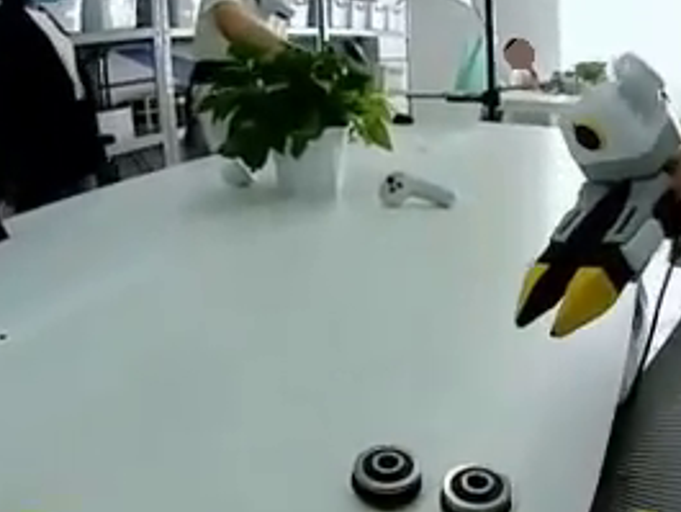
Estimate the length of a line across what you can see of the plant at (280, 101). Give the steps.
Physical span ~ 31.0 cm
Endpoints: (205, 114), (372, 86)
Span in pixels = sqrt((372 - 205)**2 + (114 - 86)**2) = 169 px
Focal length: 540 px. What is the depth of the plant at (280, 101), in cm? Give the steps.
Depth = focal length * physical span / span in pixels = 540 * 31.0 / 169 = 99.1 cm
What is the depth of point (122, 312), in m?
0.579
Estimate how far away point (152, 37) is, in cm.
240.2
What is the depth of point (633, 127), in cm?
31.8
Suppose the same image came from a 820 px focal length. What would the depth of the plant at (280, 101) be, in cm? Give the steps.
Depth = focal length * physical span / span in pixels = 820 * 31.0 / 169 = 150.4 cm
